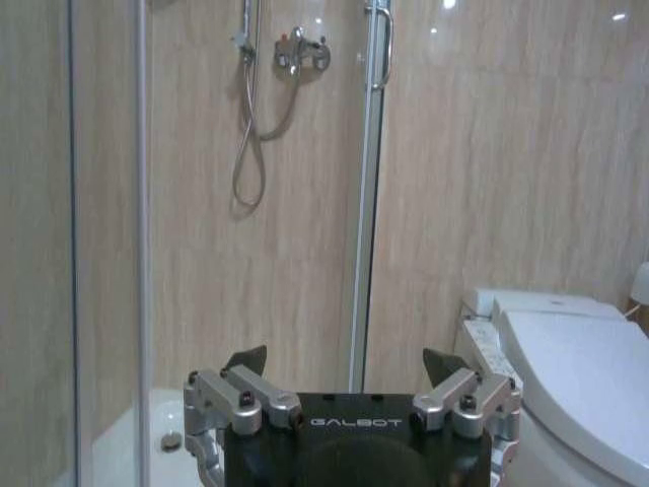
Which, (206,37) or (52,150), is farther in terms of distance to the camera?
(206,37)

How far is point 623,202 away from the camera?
126.0 centimetres

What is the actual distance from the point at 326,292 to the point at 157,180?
0.733 m

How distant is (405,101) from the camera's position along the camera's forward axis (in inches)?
49.00

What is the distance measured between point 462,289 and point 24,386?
1.363 m

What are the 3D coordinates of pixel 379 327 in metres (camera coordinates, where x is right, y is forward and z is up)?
(0.195, 1.310, -0.244)

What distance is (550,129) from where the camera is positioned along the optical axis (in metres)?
1.245

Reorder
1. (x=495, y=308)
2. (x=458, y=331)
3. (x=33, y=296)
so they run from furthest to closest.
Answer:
(x=458, y=331), (x=495, y=308), (x=33, y=296)

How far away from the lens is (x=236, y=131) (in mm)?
1260

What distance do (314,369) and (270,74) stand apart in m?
0.881

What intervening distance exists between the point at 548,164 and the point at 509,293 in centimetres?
43.7

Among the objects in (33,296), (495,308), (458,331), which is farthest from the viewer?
(458,331)

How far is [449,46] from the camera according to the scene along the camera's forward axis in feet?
4.033

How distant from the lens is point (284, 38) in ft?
3.850

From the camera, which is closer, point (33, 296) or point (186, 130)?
point (33, 296)

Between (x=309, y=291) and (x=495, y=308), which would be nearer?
(x=495, y=308)

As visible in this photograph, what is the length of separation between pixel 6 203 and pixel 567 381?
1.331m

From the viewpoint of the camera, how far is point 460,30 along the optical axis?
4.018 feet

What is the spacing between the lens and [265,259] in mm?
1294

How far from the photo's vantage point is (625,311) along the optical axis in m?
1.278

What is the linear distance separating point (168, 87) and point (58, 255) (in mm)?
612

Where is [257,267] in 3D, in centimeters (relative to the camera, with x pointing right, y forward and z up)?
(-29.1, 129.7, -6.4)

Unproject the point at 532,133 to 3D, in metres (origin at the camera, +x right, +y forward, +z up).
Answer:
(0.767, 1.247, 0.319)
